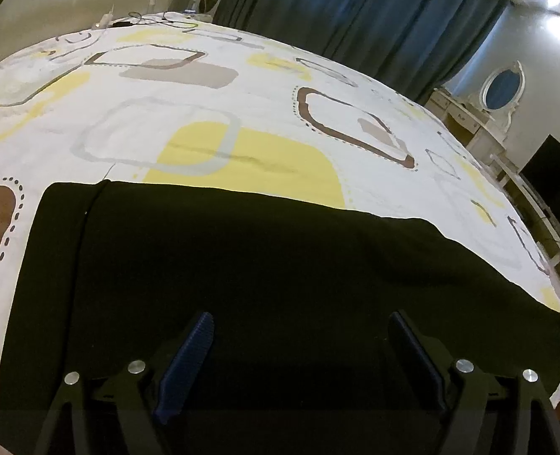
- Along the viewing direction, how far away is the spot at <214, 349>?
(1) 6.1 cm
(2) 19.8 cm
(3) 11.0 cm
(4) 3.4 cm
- 3
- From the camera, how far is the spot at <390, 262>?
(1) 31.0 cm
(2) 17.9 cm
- 2
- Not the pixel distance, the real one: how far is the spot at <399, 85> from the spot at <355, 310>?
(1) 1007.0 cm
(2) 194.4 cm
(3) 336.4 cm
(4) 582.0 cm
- 3
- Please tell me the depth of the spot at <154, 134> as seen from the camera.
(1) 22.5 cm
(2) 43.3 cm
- 1
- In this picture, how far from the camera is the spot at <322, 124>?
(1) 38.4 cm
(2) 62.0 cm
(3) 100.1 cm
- 1
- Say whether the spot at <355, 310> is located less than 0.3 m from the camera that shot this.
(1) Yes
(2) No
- 1
